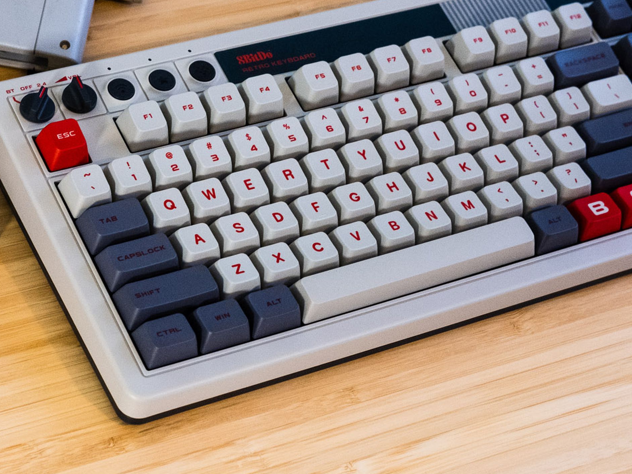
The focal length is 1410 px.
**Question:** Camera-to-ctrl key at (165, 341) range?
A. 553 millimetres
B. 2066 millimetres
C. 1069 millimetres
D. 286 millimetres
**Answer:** A. 553 millimetres

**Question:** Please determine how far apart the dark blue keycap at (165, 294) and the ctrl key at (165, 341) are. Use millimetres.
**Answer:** 20 millimetres

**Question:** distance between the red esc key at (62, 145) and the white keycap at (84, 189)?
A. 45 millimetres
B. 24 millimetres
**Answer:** B. 24 millimetres

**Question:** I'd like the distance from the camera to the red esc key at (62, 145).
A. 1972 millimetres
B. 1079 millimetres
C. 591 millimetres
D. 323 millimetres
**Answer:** C. 591 millimetres

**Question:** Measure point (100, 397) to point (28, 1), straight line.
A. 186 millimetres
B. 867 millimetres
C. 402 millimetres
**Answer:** A. 186 millimetres

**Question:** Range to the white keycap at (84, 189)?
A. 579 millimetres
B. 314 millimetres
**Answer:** A. 579 millimetres

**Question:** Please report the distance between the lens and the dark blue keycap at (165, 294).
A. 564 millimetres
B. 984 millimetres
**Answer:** A. 564 millimetres

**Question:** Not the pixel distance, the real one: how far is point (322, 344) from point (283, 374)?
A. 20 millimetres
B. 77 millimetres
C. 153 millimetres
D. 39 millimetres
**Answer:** A. 20 millimetres

